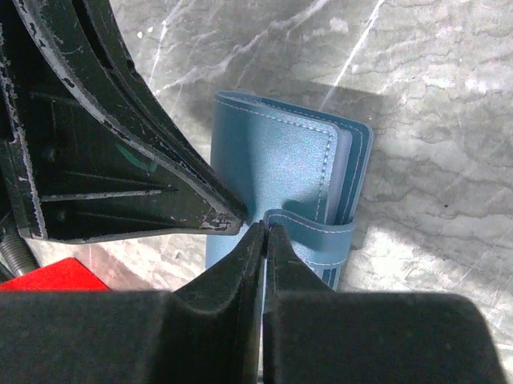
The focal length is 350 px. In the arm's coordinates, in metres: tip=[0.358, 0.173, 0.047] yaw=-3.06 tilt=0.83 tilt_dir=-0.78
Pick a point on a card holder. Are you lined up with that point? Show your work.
Card holder: at (290, 155)
Going straight down, the gripper lands at: (310, 208)
Error right in the picture: about 0.006 m (measured parallel to the ground, though from here the point appears left of the landing spot)
Error up in the picture: about 0.031 m
Picture right, in the arm's axes = (cos(yaw), sin(yaw)) = (cos(-3.06), sin(-3.06)) = (-0.997, -0.082)
Picture up, in the arm's axes = (-sin(yaw), cos(yaw)) = (0.082, -0.997)
Move = error right * picture right + error up * picture up = 0.006 * (-0.997, -0.082) + 0.031 * (0.082, -0.997) = (-0.003, -0.031) m
Goal = tip + move = (0.358, 0.173) + (-0.003, -0.031) = (0.355, 0.142) m
Length of the move = sqrt((-0.003)^2 + (-0.031)^2) = 0.031 m
Lined up (within 0.02 m)? 0.031 >= 0.02, so no
